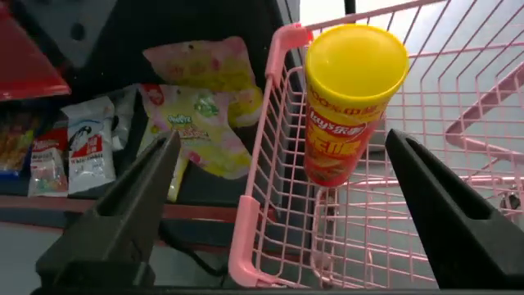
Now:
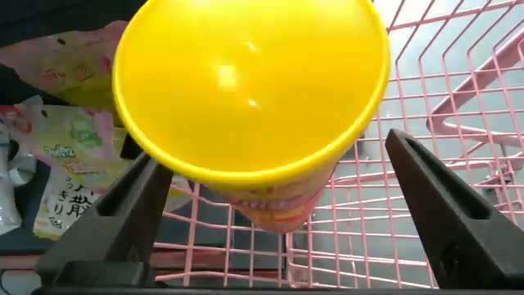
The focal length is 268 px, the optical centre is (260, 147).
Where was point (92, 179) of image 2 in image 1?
[189, 143]
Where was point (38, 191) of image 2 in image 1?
[130, 155]
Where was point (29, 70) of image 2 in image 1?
[161, 64]
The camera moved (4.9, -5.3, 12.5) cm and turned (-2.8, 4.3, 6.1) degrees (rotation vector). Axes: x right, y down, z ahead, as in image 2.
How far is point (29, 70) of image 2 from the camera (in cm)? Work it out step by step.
Same point in image 1: (161, 64)
Lens distortion: small
Without the rotation = (161, 64) rotated by (2.8, -4.3, -6.1) degrees = (126, 59)
Shift in x = 126 - 29 = 97 px
Pixels from centre = 126 - 260 = -134 px
Depth = (focal length · move right - pixels from centre · move ahead) / shift = (268 · 4.9 - (-134) · 12.5) / 97 = (1313.2 - (-1675)) / 97 = 2988.2 / 97 = 30.8 cm
